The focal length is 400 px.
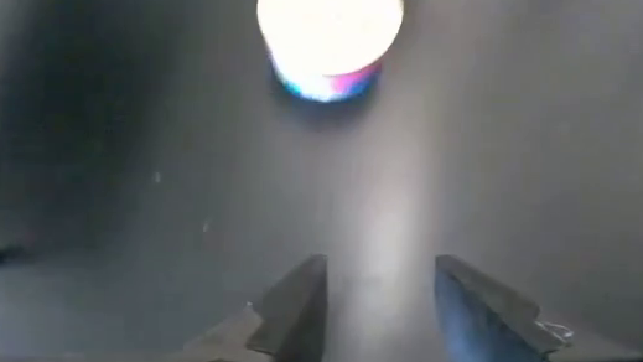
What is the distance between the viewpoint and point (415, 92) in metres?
0.277

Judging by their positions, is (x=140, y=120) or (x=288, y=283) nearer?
(x=288, y=283)

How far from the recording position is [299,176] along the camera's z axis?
0.850 feet

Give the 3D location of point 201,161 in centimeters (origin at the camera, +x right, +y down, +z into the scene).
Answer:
(-7.6, -1.2, 26.1)

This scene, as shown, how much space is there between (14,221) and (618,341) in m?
0.379

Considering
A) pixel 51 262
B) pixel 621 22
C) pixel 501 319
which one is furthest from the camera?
pixel 621 22

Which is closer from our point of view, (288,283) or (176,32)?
(288,283)

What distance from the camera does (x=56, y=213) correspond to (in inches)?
9.86

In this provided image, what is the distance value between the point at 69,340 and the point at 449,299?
23.2 cm

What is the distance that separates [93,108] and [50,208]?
0.069 meters

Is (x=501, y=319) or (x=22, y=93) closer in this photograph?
(x=501, y=319)

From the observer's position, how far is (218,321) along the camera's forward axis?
0.769 feet

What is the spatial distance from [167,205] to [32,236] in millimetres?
80

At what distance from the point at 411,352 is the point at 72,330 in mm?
197

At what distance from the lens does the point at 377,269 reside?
244mm

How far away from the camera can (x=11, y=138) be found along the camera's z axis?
263 millimetres

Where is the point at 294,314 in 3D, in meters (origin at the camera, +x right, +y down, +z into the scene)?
(-0.005, 0.023, 0.070)

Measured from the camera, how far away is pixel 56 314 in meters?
0.235

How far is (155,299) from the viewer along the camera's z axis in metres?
0.238

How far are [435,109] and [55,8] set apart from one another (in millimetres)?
270

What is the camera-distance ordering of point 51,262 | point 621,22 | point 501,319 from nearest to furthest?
point 501,319
point 51,262
point 621,22

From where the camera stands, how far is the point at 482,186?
26.0 centimetres

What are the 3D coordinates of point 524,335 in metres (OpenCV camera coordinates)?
(0.032, 0.025, 0.061)
